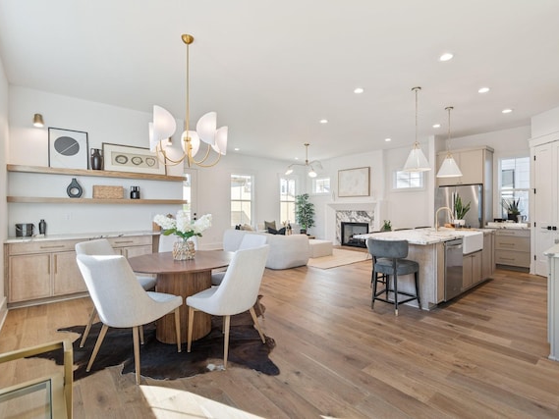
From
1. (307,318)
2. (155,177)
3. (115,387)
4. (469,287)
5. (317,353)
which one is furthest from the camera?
(155,177)

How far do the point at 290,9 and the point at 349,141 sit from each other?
5001 millimetres

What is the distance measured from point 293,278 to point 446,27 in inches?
153

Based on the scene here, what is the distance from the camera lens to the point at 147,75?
358 cm

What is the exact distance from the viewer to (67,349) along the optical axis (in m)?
1.23

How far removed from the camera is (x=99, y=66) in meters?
3.39

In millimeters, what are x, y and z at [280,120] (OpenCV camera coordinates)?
(28, -1669, 5343)

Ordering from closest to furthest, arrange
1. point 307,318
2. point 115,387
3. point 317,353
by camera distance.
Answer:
1. point 115,387
2. point 317,353
3. point 307,318

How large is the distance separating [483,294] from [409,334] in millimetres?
2009

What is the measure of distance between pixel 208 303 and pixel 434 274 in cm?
261

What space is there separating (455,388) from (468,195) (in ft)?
16.7

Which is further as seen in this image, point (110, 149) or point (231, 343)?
point (110, 149)

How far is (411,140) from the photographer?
6864mm

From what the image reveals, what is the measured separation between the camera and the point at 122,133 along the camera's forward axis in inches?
187

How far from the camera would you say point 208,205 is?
8104 mm

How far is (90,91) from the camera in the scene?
4.13 m

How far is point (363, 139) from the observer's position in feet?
22.5

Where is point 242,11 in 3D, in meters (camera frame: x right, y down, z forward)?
(-0.31, -1.65, 2.39)

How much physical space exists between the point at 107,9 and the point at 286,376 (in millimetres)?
3248

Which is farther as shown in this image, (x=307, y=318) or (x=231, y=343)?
(x=307, y=318)

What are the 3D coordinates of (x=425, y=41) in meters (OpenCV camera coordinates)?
(1.45, -1.66, 2.77)

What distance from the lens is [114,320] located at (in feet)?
7.00
